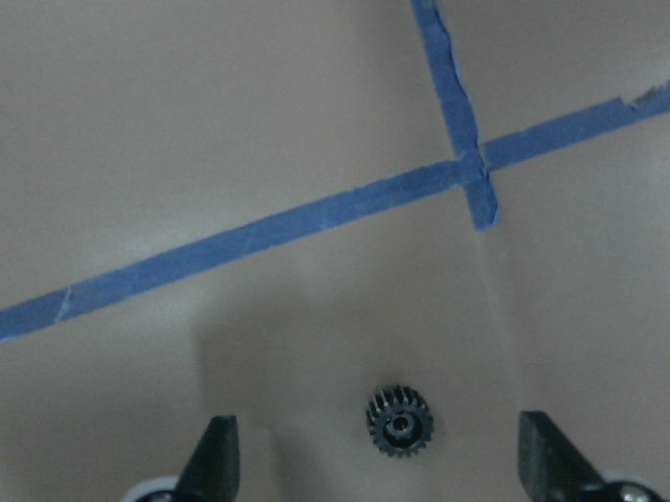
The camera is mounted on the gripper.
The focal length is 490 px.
Please report the distance between the lens and the spot at pixel (x=397, y=221). Use centimetres. A rough figure will do. Don't use digits.
=> Sixteen centimetres
What distance separates the spot at pixel (x=184, y=246) from the spot at pixel (x=653, y=75) (centimetres)? A rough figure will do. Don't use digits.
=> Seventeen centimetres
What is the direct line distance between the spot at pixel (x=559, y=123) and the spot at pixel (x=397, y=221) (centimetres)? A rough figure will do. Don't use digits.
=> Six centimetres
distance from camera to the spot at pixel (x=653, y=75) (centimetres)? A rough figure will do. Don't use digits.
=> Sixteen centimetres
Could you work out the distance between the spot at pixel (x=263, y=429) and the spot at pixel (x=237, y=192) (centimetres)? A rough figure will do. Don't use digits.
=> Eight centimetres
